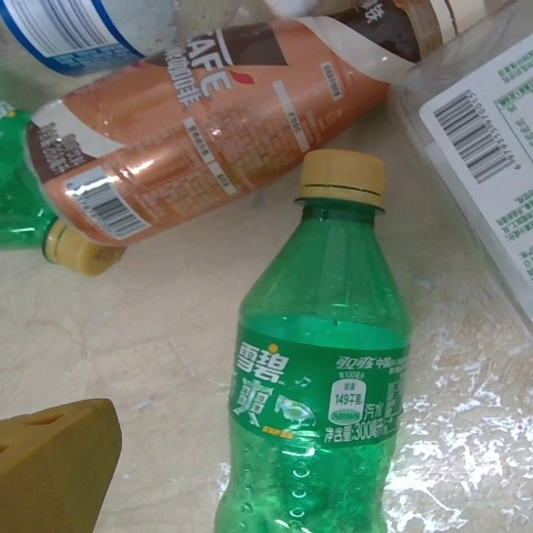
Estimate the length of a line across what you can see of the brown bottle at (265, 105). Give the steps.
Physical size ≈ 5.0 cm
Opposite edges: (232, 28), (293, 167)
Apparent size = √((293 - 232)² + (167 - 28)²) = 152 px
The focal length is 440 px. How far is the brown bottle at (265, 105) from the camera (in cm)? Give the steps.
Distance from the camera = focal length · physical size / apparent size = 440 · 5.0 / 152 = 14.5 cm
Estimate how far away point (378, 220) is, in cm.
18.6
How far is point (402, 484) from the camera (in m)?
0.185
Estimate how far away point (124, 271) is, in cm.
20.9
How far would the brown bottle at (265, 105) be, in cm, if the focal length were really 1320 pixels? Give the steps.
Distance from the camera = focal length · physical size / apparent size = 1320 · 5.0 / 152 = 43.4 cm
